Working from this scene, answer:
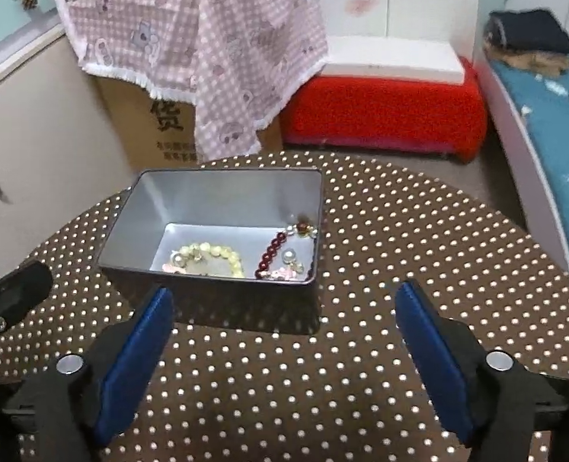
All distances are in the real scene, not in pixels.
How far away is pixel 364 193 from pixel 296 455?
22.7 centimetres

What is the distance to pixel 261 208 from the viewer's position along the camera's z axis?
0.291 metres

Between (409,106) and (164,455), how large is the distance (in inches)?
50.30

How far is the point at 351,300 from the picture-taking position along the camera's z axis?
0.261 m

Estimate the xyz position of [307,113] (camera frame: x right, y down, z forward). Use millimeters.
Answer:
(86, -437, 1316)

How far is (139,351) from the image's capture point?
0.287 ft

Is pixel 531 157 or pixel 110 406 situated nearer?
pixel 110 406

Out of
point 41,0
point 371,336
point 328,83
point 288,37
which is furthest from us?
point 328,83

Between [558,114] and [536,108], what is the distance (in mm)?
78

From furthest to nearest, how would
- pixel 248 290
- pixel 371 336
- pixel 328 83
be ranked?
pixel 328 83 → pixel 371 336 → pixel 248 290

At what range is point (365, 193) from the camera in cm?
32.8

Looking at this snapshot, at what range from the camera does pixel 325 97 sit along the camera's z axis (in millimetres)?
1247

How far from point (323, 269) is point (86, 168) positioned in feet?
3.197

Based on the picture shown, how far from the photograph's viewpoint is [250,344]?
247 mm

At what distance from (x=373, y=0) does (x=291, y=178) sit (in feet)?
4.469

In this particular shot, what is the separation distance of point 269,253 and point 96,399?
0.740 ft

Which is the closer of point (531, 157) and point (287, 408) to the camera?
point (287, 408)

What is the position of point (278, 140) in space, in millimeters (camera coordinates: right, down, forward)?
(-21, -336, 1339)

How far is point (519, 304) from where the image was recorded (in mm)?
234

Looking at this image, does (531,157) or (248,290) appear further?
(531,157)

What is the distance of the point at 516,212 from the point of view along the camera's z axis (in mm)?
1153

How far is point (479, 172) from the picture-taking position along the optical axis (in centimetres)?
130.6

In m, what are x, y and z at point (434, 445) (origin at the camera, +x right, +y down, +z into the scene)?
(0.092, 0.134, 0.185)
